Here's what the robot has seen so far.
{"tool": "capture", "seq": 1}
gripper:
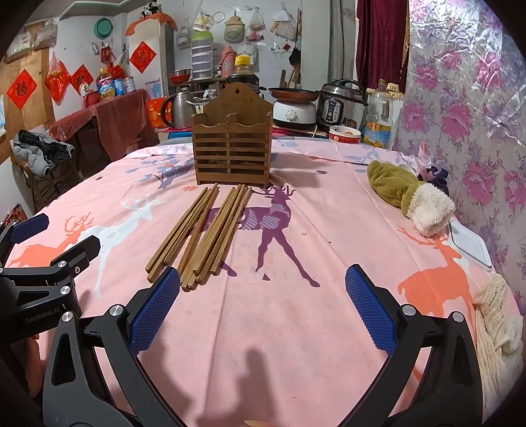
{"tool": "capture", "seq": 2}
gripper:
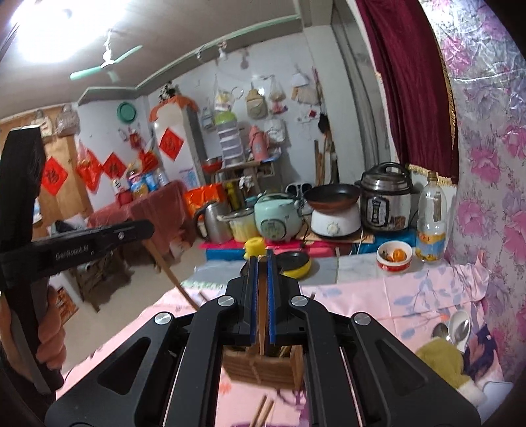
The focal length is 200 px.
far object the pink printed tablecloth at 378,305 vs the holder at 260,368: the pink printed tablecloth
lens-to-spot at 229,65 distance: 2024 mm
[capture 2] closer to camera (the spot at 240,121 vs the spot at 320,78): the spot at 320,78
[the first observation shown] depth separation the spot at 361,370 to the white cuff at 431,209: 125 mm
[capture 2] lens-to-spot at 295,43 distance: 1720 mm
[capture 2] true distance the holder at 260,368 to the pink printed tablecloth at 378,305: 322 mm
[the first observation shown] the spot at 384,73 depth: 632 mm
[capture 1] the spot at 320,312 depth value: 161 mm
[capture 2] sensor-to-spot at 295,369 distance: 234 mm
